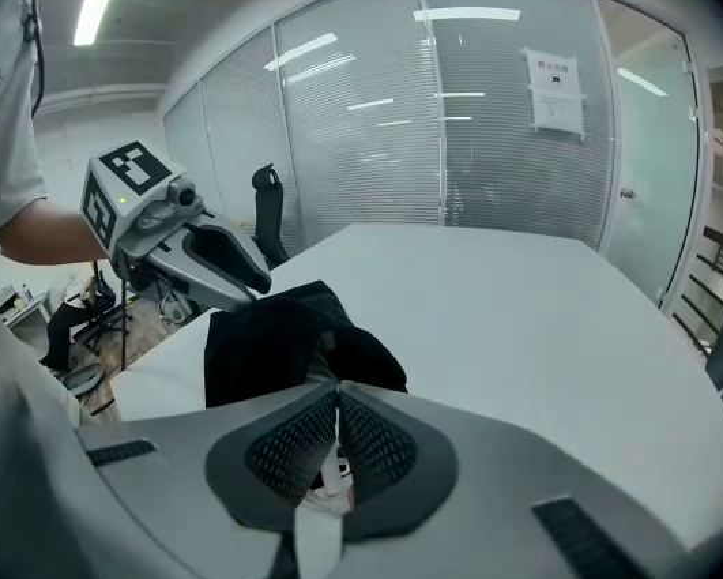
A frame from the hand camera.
> State how much farther from the camera the spot at (x=270, y=225) is than the spot at (x=466, y=357).
103.5 cm
> What's the distance from my viewpoint to the white tabletop at pixel (x=518, y=308)?
32.1 cm
> Give me the depth of the spot at (x=381, y=126).
107.2 cm
> Is it the case that the spot at (x=343, y=337) lies farther from the camera than the spot at (x=271, y=239)? (Y/N)
N
